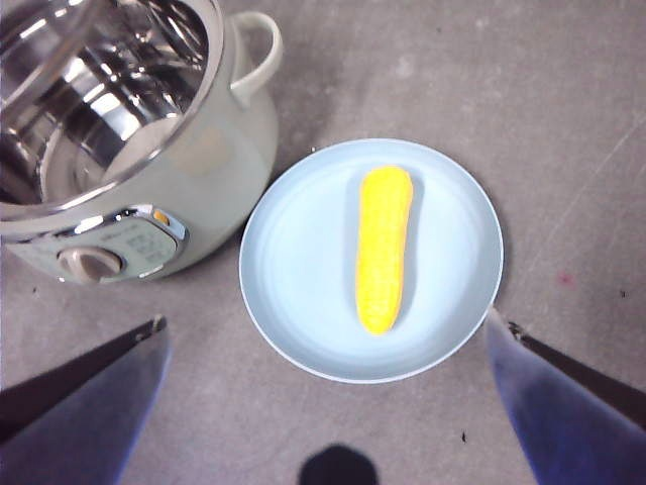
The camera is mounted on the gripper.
Question: To guide a person at the camera from the sage-green steamer to the yellow-orange corn, do I say go right or left?
Answer: right

Question: Suppose a pointer is wrongly resting on the sage-green steamer instead of the yellow-orange corn. To fix it, should it slide left or right in the picture?
Answer: right

